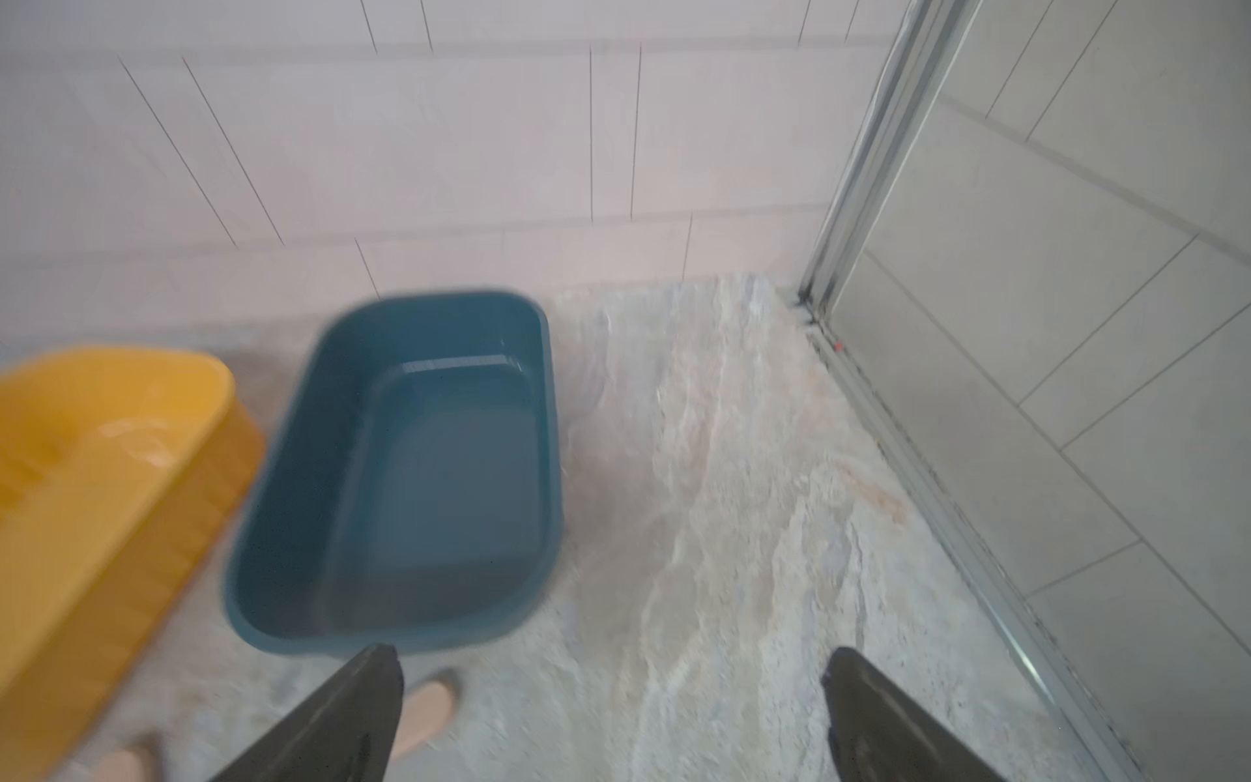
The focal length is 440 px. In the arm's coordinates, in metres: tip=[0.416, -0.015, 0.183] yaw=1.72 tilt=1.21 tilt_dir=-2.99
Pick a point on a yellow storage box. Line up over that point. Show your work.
Yellow storage box: pixel (132, 444)
Spot straight below the gripper: (611, 765)
Error right in the image ≈ -0.357 m
Error up in the image ≈ 0.176 m
Image right, in the arm's axes = (cos(yaw), sin(yaw)) = (cos(1.72), sin(1.72)) = (-0.149, 0.989)
Image up, in the arm's axes = (-sin(yaw), cos(yaw)) = (-0.989, -0.149)
Move = error right × image right + error up × image up = -0.357 × (-0.149, 0.989) + 0.176 × (-0.989, -0.149) = (-0.121, -0.379) m
New position = tip + move = (0.416, -0.015) + (-0.121, -0.379) = (0.295, -0.394) m
Length of the move = √((-0.121)² + (-0.379)²) = 0.398 m
Lined up to begin with (within 0.02 m)? 0.398 ≥ 0.02, so no
